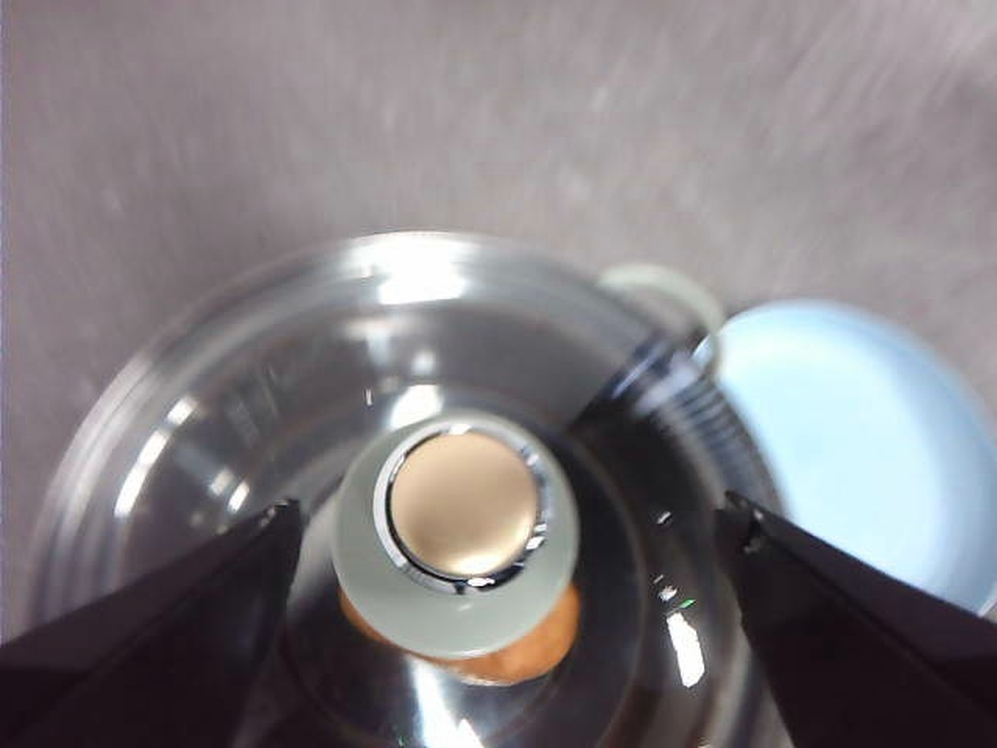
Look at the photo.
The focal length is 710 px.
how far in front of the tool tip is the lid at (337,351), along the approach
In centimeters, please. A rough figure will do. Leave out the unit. 14
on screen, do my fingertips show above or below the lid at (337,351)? below
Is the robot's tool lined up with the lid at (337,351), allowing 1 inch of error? no
